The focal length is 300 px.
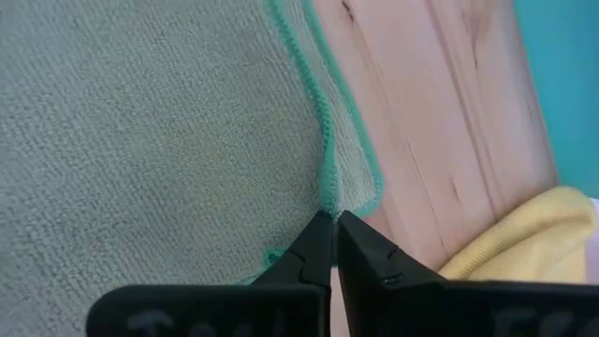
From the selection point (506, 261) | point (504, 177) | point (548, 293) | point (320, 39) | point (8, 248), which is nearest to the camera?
point (548, 293)

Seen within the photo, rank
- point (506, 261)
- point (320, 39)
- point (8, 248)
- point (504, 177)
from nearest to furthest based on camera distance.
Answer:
1. point (8, 248)
2. point (320, 39)
3. point (506, 261)
4. point (504, 177)

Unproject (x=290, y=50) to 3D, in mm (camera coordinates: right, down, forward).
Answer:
(-4, -54, 136)

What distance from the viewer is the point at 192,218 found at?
120 millimetres

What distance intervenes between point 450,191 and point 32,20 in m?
0.202

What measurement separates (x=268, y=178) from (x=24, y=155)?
0.084 meters

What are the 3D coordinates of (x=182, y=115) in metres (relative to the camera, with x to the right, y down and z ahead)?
(-0.046, -0.021, 0.118)

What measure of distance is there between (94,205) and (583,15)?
260 mm

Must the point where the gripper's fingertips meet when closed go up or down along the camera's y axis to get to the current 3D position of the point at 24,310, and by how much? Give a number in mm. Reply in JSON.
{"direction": "down", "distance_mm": 28}

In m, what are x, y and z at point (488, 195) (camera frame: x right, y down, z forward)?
(0.118, 0.016, 0.188)

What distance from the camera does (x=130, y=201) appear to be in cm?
11.1

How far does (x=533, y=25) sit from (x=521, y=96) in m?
0.044

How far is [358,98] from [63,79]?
12.1cm

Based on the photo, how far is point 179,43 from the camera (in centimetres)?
11.8

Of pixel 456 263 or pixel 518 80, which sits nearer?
pixel 456 263

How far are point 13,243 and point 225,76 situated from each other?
0.304ft

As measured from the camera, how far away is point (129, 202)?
0.111 metres

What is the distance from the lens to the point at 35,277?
100 mm

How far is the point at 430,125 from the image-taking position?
0.556 feet

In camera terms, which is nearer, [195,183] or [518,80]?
[195,183]

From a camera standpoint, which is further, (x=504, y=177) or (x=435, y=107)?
(x=504, y=177)

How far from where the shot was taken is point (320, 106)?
141 mm

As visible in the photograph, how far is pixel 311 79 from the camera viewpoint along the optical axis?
0.458 ft

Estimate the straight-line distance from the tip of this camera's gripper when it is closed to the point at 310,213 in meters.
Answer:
0.032

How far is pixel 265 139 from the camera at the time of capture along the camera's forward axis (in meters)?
0.132

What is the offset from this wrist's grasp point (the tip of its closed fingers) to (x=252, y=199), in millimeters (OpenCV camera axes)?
(-31, -6, 20)

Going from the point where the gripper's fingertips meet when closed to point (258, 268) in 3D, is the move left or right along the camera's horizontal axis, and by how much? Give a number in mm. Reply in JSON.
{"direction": "left", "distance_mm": 28}
